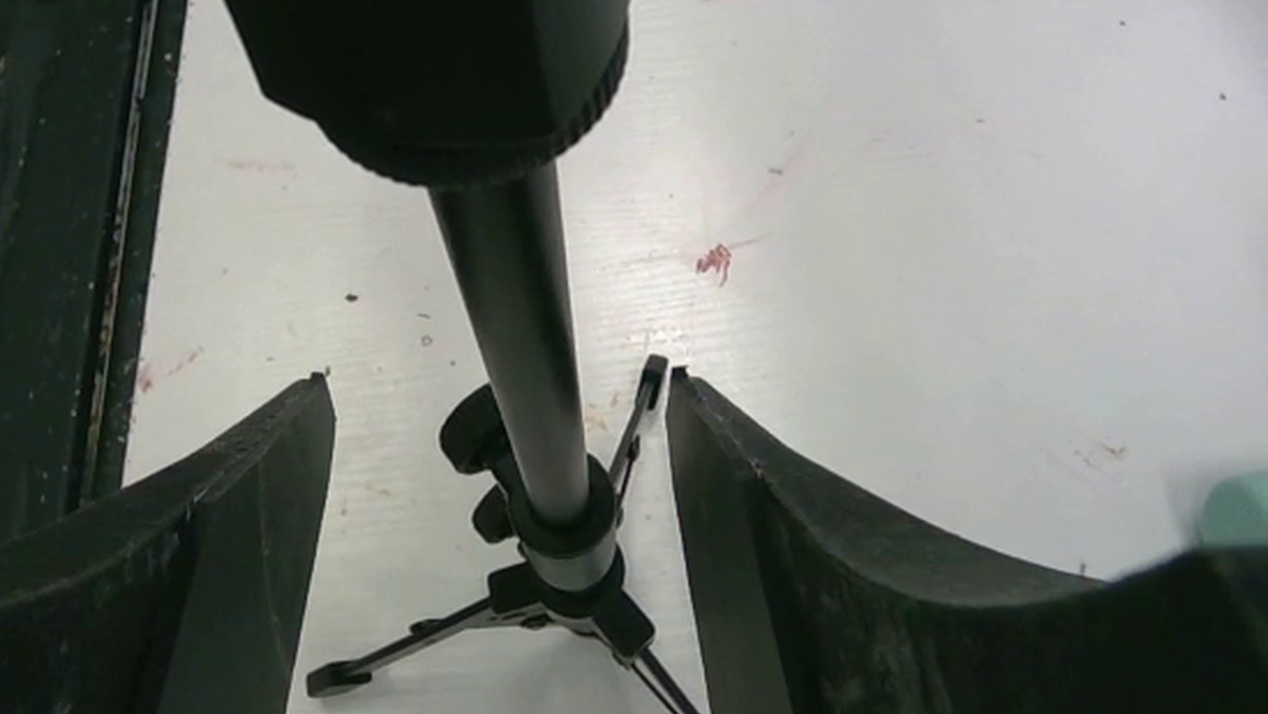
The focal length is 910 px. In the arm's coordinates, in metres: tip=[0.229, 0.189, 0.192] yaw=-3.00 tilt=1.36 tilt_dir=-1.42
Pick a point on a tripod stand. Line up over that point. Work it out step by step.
Tripod stand: at (553, 497)
Going straight down, the gripper lands at: (498, 402)
Offset right in the image ~ 0.007 m
Offset up in the image ~ -0.011 m
Image right, in the arm's axes = (cos(yaw), sin(yaw)) = (cos(-3.00), sin(-3.00)) = (-0.990, -0.141)
Image up, in the arm's axes = (-sin(yaw), cos(yaw)) = (0.141, -0.990)
Move = offset right * image right + offset up * image up = 0.007 * (-0.990, -0.141) + (-0.011) * (0.141, -0.990) = (-0.008, 0.010) m
New position = tip + move = (0.229, 0.189) + (-0.008, 0.010) = (0.221, 0.199) m
Length of the move = sqrt((-0.008)**2 + 0.010**2) = 0.013 m
Lined up already (within 0.02 m)? 0.013 < 0.02, so yes
